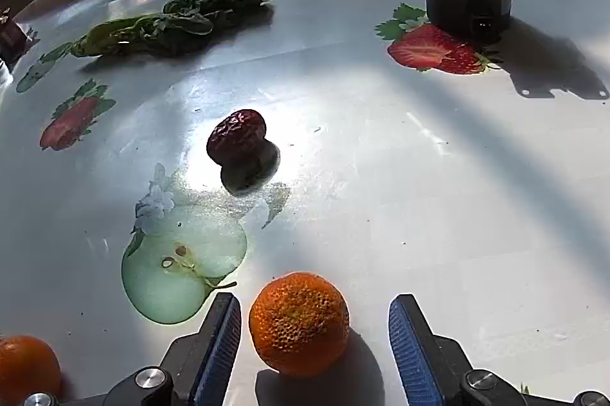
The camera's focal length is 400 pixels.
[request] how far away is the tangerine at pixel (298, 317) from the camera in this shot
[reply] 0.108 metres
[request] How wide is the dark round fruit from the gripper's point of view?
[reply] 0.030 metres
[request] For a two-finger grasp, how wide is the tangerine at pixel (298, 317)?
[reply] 0.029 metres
